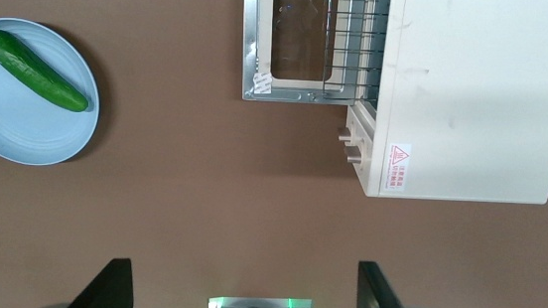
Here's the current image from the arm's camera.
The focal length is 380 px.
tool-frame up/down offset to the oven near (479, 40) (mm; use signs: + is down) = -111
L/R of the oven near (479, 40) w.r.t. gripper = right
